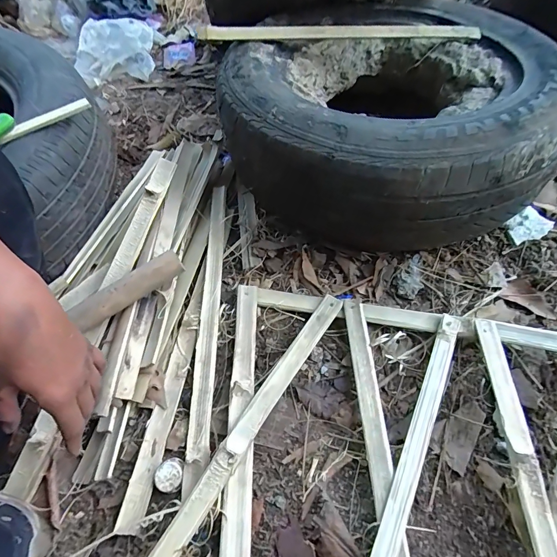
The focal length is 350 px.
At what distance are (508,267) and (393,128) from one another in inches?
12.17

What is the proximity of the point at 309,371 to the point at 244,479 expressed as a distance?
0.160 meters

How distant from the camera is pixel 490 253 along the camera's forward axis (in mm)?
568

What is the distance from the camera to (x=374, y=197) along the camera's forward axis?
1.460ft

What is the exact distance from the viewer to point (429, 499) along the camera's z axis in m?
0.406

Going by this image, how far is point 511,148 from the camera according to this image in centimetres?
43.4

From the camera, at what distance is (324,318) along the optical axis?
51.4 centimetres

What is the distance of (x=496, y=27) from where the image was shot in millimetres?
677

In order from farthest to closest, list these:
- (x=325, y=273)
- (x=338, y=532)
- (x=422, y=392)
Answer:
1. (x=325, y=273)
2. (x=422, y=392)
3. (x=338, y=532)

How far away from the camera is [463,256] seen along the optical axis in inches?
22.15

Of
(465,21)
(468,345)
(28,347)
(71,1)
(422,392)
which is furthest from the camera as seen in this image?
(71,1)

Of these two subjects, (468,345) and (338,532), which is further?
(468,345)

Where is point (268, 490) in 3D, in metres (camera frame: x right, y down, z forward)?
(-0.012, 0.259, 0.427)

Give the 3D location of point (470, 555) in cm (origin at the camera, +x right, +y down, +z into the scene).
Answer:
(21.3, 30.7, 37.5)

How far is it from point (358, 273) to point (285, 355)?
186 mm

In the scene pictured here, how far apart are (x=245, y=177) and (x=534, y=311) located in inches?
19.91

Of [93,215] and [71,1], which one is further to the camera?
[71,1]

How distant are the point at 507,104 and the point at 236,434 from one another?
1.904ft

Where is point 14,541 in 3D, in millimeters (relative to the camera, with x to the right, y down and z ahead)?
(-281, 281, 383)

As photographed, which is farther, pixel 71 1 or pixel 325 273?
pixel 71 1

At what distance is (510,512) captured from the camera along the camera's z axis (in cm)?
39.2

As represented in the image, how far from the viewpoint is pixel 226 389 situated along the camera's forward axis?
504 millimetres

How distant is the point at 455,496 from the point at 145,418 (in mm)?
406
